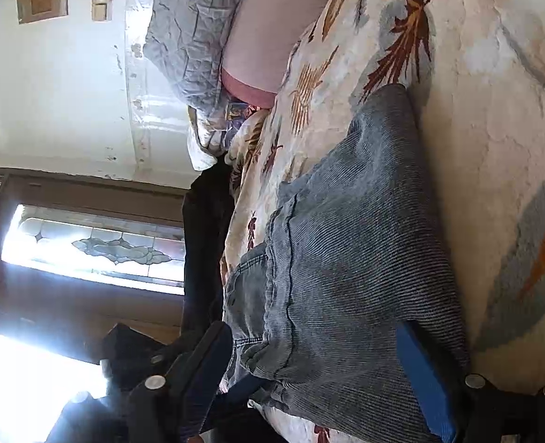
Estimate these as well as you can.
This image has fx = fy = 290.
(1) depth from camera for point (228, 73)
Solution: around 70.6 centimeters
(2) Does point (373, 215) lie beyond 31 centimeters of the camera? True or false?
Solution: false
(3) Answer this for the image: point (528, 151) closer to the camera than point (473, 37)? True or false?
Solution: true
